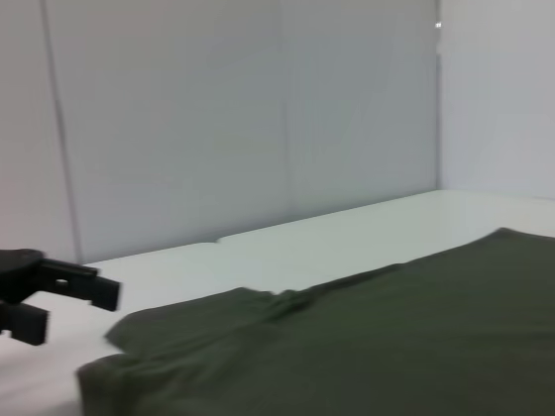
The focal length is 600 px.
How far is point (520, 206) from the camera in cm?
111.4

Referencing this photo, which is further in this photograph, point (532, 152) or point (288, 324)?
point (532, 152)

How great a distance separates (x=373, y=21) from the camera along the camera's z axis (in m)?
1.155

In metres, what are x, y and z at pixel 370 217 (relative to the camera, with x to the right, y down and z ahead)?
(0.170, 0.017, 1.098)

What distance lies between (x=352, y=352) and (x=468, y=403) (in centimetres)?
11.2

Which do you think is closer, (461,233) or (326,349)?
(326,349)

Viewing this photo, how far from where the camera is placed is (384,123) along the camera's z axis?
1215 millimetres

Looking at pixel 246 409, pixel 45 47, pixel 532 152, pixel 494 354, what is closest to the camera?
pixel 246 409

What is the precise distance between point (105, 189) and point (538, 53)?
0.808 metres

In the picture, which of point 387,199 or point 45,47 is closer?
point 45,47

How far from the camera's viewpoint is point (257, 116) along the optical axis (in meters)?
1.028

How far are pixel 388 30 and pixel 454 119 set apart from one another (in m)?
0.245

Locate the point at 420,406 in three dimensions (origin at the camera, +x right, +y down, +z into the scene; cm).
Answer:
(9.8, 13.6, 41.2)

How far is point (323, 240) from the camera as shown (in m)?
0.942

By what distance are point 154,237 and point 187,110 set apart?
8.10 inches

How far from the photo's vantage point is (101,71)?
855 mm

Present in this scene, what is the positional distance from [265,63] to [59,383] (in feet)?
2.202

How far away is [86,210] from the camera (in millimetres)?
869

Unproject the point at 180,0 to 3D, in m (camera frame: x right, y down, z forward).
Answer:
(-0.145, -0.312, 0.911)

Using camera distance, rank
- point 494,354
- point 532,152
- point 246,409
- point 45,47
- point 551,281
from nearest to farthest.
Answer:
point 246,409, point 494,354, point 551,281, point 45,47, point 532,152

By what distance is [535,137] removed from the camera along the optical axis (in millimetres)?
1145

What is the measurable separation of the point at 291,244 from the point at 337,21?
1.450ft

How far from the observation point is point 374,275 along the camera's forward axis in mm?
729
